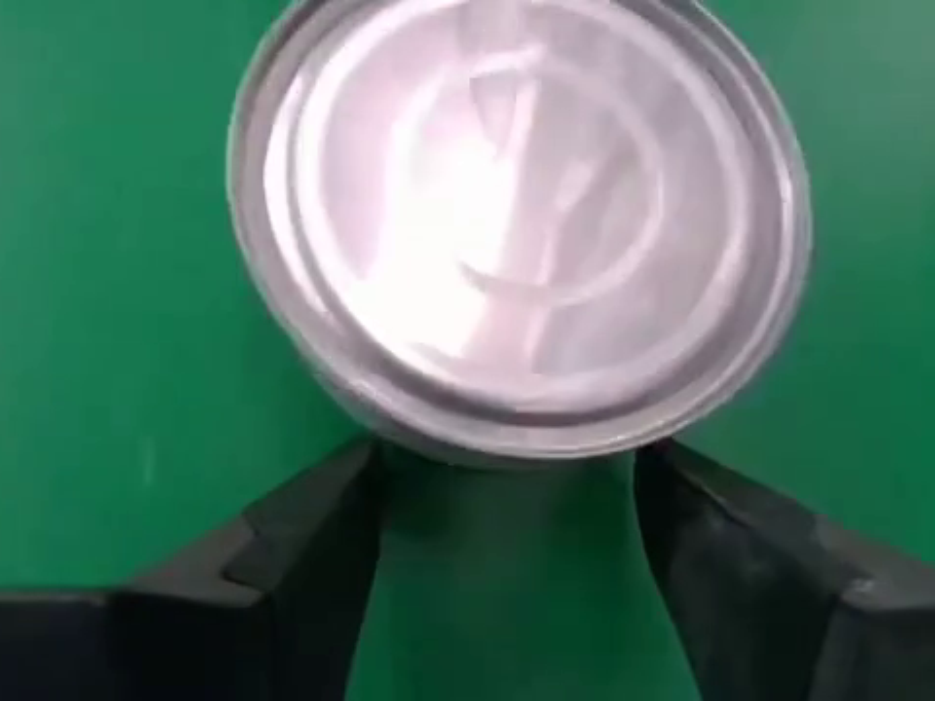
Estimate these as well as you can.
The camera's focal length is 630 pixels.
> Tell me the up/down offset of the tin at pixel x=524, y=215 relative to the end effector's line of sight in the wrist image. In centimeters, please. Return JSON. Use signs: + is down.
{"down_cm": -4.5}
